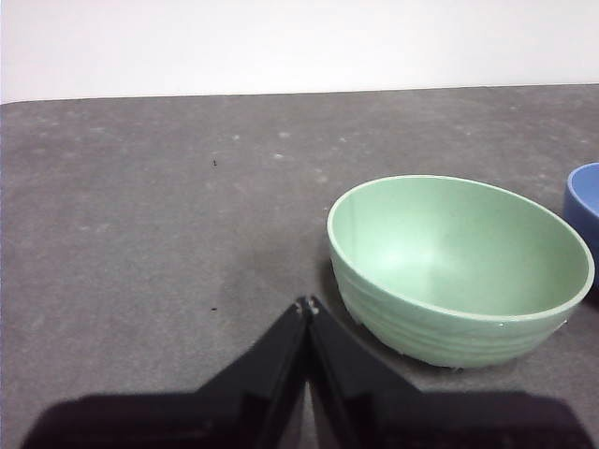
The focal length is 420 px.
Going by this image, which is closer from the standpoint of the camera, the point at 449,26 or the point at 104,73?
the point at 104,73

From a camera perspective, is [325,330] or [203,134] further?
[203,134]

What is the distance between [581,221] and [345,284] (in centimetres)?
17.8

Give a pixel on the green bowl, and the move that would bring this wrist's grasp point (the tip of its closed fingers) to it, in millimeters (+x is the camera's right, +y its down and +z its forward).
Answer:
[460,266], offset (114, 4, 185)

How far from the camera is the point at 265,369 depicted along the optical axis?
87 millimetres

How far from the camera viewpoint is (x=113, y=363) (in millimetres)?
260

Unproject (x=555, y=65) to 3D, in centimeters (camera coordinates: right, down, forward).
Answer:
(47.2, -30.3, 81.0)

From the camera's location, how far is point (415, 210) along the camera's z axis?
324 millimetres

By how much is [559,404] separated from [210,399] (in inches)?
1.82

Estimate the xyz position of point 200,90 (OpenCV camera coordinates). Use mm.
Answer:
(-182, -232, 734)

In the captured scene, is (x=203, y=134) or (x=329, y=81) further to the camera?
(x=329, y=81)

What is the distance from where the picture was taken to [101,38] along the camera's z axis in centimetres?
66.4

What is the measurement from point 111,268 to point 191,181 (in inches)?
6.22

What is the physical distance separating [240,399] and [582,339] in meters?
0.304

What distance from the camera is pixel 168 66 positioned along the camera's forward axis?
2.309ft

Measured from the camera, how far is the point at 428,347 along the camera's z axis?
217mm

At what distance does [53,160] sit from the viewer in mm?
504

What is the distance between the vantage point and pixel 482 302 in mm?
293
